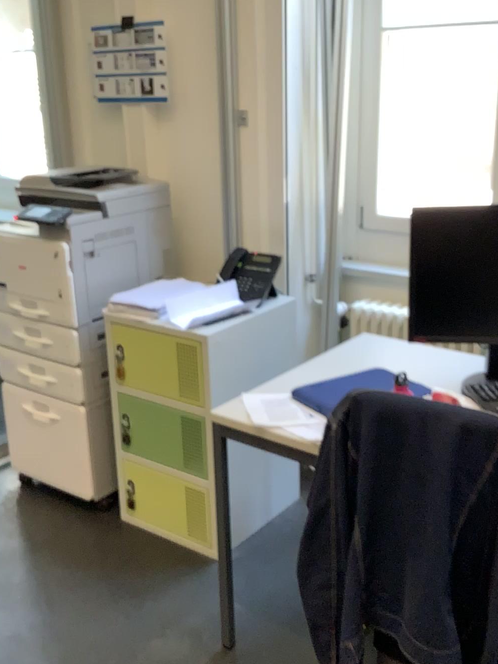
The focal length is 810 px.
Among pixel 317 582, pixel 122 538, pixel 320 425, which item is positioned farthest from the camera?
pixel 122 538

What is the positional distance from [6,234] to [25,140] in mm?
1941

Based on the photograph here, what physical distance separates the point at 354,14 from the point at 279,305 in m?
1.16

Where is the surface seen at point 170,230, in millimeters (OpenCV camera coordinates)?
(-310, -402, 3194)

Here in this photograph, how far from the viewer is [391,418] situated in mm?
1550

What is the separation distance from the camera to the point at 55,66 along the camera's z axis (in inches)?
139

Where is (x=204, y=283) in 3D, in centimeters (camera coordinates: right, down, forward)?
(-17, -19, 313)

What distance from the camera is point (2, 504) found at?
3.11 m

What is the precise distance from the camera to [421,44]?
305cm

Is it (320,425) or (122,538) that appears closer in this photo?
(320,425)

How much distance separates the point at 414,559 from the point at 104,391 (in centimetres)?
168

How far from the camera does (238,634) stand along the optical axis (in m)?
2.37

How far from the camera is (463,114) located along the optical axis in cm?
295

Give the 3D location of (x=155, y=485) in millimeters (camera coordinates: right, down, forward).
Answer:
(-328, 541, 2855)

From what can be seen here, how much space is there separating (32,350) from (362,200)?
4.66 feet

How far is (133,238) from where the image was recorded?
297 cm

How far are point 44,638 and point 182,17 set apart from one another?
7.14 ft

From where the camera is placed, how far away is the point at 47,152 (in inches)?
156

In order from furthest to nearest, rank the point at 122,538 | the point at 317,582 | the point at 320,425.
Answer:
the point at 122,538 → the point at 320,425 → the point at 317,582

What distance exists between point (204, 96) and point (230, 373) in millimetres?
1084

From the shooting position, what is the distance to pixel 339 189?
126 inches
